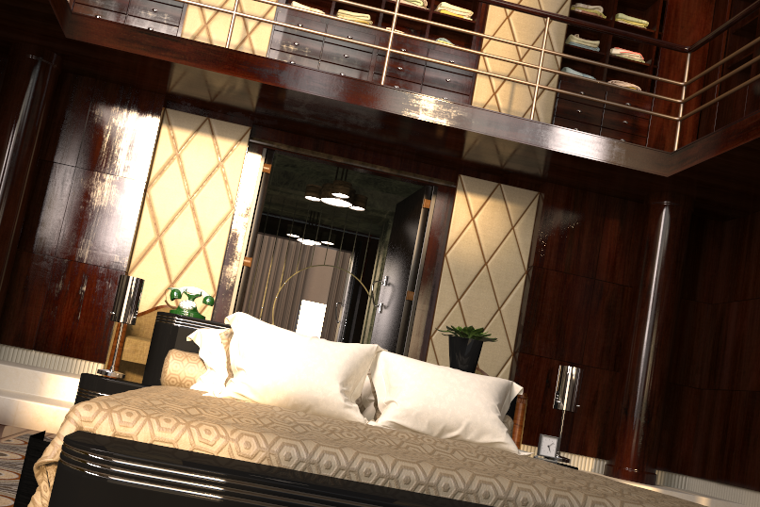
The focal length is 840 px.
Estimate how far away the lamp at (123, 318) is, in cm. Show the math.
Edges: (132, 276), (109, 378)
Physical size ≈ 40.1 cm
Size in the image = √((132 − 109)² + (378 − 276)²) = 105 px
Distance = focal length × physical size / size in the image = 840 × 40.1 / 105 = 320.8 cm
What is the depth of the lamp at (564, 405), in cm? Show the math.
Edges: (573, 366), (555, 461)
Physical size ≈ 40.0 cm
Size in the image = √((573 − 555)² + (461 − 366)²) = 97 px
Distance = focal length × physical size / size in the image = 840 × 40.0 / 97 = 346.4 cm
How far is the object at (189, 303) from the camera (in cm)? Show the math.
Edges: (169, 296), (214, 305)
Physical size ≈ 19.1 cm
Size in the image = √((214 − 169)² + (305 − 296)²) = 46 px
Distance = focal length × physical size / size in the image = 840 × 19.1 / 46 = 348.8 cm
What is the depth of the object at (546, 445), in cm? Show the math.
Edges: (549, 435), (546, 459)
Physical size ≈ 9.7 cm
Size in the image = √((549 − 546)² + (459 − 435)²) = 24 px
Distance = focal length × physical size / size in the image = 840 × 9.7 / 24 = 339.5 cm
